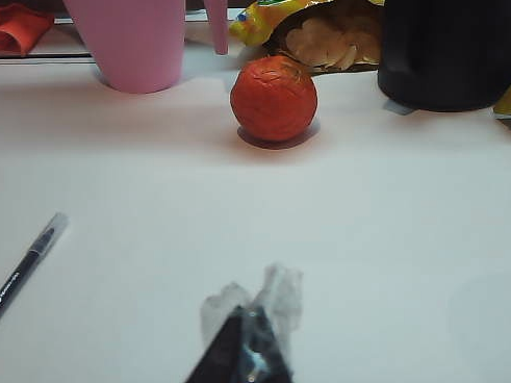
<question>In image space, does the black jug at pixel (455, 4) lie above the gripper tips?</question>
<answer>yes</answer>
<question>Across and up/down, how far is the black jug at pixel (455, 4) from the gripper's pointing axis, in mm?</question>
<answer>right by 137 millimetres, down by 35 millimetres</answer>
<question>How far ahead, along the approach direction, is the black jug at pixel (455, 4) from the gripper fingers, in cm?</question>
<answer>33.4 centimetres</answer>
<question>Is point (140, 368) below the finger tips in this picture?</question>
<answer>yes</answer>
